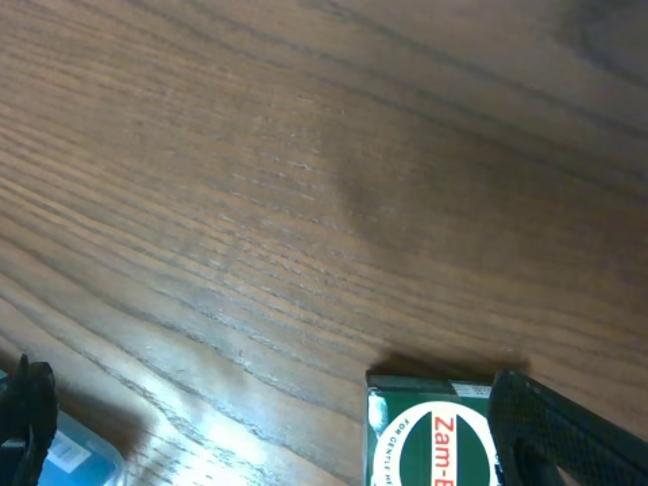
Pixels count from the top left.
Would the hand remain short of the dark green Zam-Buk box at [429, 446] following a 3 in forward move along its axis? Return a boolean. false
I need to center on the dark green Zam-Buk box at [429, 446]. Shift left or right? right
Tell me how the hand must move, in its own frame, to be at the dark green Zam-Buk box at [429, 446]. right: 2.6 in, down: 3.2 in, forward: 2.3 in
